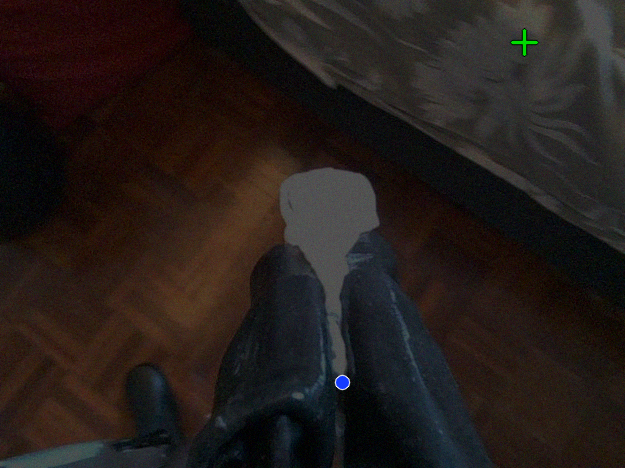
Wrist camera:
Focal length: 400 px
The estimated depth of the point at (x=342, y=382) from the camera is 6 centimeters.
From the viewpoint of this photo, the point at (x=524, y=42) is 34 centimeters away.
